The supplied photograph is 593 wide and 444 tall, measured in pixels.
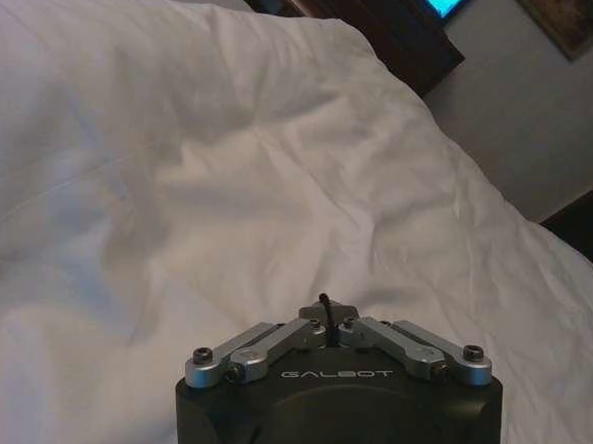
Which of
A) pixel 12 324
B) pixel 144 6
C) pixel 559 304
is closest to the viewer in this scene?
pixel 12 324

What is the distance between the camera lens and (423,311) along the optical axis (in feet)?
1.154

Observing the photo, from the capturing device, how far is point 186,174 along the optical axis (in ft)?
0.861

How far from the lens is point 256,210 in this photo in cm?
29.9

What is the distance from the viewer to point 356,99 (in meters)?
0.695

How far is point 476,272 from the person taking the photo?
1.763 feet

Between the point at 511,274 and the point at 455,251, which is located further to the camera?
the point at 511,274

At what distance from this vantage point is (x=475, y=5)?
284.1 centimetres

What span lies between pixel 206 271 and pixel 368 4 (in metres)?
2.804

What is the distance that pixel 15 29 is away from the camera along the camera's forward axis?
0.563ft

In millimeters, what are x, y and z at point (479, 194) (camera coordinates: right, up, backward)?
(463, 69, -1019)

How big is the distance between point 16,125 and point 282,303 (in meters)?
0.162

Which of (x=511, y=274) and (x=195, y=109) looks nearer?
(x=195, y=109)

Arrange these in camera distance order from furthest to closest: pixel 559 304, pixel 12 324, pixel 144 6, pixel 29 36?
pixel 559 304 > pixel 144 6 > pixel 29 36 > pixel 12 324

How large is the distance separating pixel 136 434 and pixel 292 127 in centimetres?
37.7

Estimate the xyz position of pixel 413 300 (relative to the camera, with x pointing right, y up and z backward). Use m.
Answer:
(0.101, -0.068, -0.350)

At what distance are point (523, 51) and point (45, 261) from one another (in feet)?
11.392

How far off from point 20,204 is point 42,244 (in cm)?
1.8

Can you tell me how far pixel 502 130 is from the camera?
315.8cm

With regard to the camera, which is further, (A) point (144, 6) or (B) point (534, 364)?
(B) point (534, 364)

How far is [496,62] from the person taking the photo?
296.3 cm

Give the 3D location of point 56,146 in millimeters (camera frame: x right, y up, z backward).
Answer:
(-102, 32, -173)

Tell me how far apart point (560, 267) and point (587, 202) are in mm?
2575
